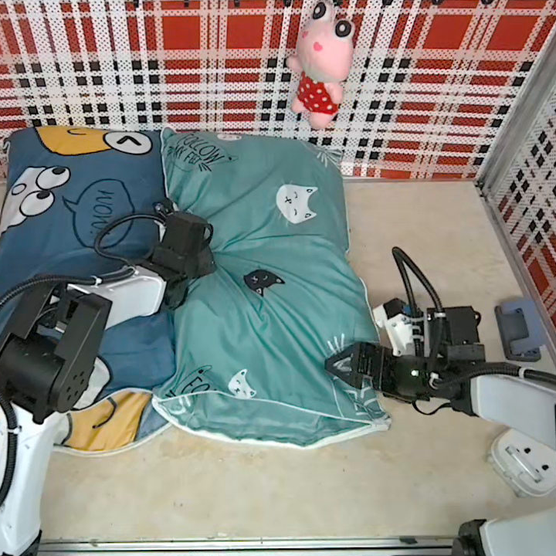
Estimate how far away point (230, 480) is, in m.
0.839
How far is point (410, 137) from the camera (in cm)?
120.9
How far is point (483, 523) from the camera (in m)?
0.653
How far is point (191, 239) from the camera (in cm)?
85.2
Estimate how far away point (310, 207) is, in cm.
108.1
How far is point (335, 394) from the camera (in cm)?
87.3
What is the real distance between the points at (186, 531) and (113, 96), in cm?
78.8
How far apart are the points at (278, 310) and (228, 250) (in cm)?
17.5
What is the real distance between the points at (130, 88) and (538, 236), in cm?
85.1
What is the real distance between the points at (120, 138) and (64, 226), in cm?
25.2
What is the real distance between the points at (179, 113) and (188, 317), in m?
0.465
